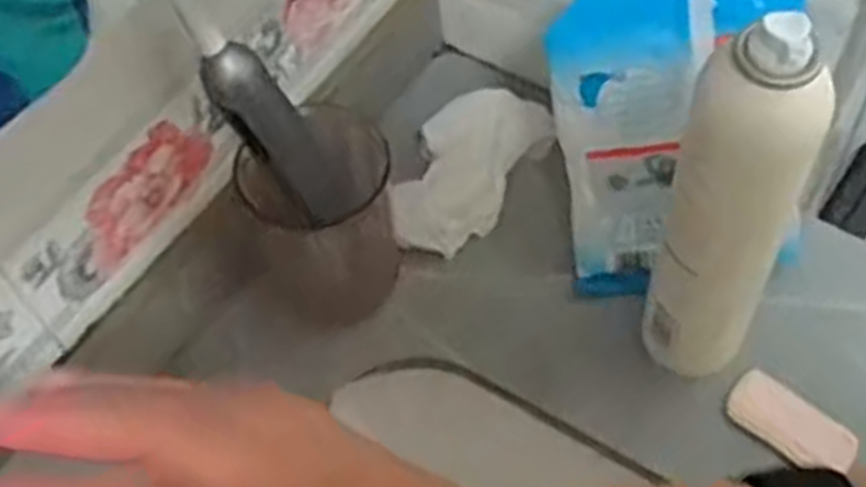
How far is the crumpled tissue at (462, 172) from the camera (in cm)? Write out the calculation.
Endpoints: (513, 93), (403, 249)
Real size ≈ 10.7 cm
Size in pixels = √((513 − 403)² + (249 − 93)²) = 191 px
Focal length ≈ 1060 px
Distance = focal length × real size ÷ size in pixels = 1060 × 10.7 ÷ 191 = 59.4 cm
